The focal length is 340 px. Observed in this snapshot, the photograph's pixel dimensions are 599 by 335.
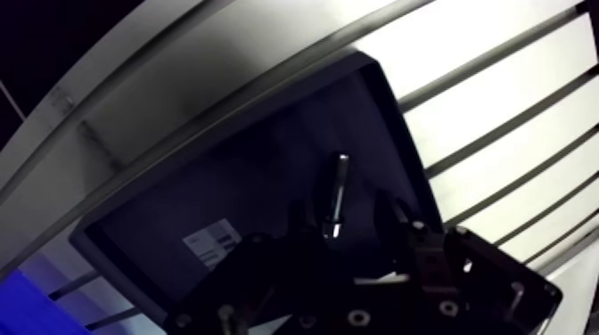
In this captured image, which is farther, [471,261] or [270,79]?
[270,79]

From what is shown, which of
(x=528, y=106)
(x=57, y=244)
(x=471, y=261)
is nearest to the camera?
(x=471, y=261)

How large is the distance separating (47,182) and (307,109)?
18.6 cm

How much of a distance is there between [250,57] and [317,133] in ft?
0.177

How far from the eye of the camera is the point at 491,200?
0.220m

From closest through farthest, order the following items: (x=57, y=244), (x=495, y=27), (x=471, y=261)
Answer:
(x=471, y=261), (x=495, y=27), (x=57, y=244)

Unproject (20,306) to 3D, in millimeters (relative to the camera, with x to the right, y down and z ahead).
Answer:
(-242, 123, 223)

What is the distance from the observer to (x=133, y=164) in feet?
0.649

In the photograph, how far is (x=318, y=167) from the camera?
0.632 ft

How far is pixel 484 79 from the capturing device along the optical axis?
17.5cm

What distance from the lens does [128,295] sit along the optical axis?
0.207m

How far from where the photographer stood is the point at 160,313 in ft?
0.717

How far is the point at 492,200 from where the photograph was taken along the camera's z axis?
0.720 feet

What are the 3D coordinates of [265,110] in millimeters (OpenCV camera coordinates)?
(-10, -28, 158)

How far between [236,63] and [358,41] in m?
0.065

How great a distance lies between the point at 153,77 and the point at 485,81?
192mm

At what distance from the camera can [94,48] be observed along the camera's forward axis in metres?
0.162

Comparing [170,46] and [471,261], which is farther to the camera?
[170,46]

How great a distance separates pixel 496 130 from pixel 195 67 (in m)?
0.191

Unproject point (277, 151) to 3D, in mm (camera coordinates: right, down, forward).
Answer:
(-5, -10, 187)

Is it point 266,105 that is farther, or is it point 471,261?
point 266,105

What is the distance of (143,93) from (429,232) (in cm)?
16.0

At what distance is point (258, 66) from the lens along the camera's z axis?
17.1cm
